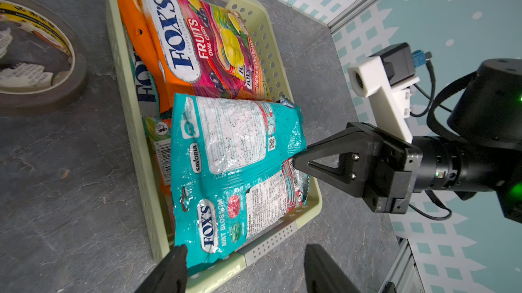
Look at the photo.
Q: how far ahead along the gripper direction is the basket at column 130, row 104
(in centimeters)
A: About 9.1cm
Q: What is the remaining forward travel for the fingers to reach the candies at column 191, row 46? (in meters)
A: About 0.159m
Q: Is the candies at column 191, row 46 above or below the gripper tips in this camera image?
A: Above
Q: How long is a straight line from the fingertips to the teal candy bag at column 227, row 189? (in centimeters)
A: About 6.9cm
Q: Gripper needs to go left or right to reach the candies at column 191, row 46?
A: Left
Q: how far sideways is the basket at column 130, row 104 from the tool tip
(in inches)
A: 3.5in to the left
